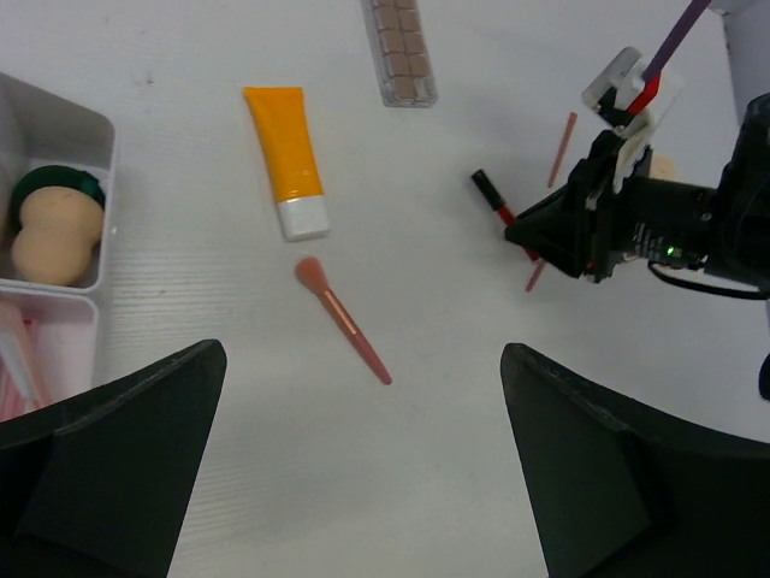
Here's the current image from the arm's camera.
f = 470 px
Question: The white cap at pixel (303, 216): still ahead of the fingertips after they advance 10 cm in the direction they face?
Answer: Yes

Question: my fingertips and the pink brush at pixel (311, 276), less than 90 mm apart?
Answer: No

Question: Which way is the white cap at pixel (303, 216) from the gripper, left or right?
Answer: Left

